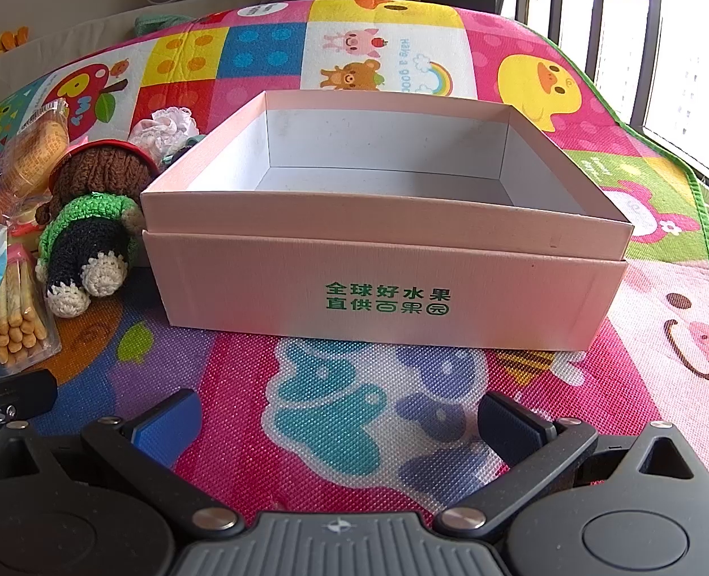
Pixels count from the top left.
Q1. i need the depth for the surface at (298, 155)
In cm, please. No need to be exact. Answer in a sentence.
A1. It's about 32 cm away.

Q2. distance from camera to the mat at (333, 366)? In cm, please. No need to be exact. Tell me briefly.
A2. Close to 17 cm.

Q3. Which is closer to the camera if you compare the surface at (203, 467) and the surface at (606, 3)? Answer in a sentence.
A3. Pretty sure it's the surface at (203, 467).

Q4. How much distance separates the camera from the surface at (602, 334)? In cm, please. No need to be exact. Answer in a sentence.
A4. It's 19 cm away.

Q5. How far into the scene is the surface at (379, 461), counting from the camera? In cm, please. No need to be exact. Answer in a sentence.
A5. Its depth is about 14 cm.

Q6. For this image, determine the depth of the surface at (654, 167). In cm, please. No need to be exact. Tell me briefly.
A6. Estimated at 37 cm.

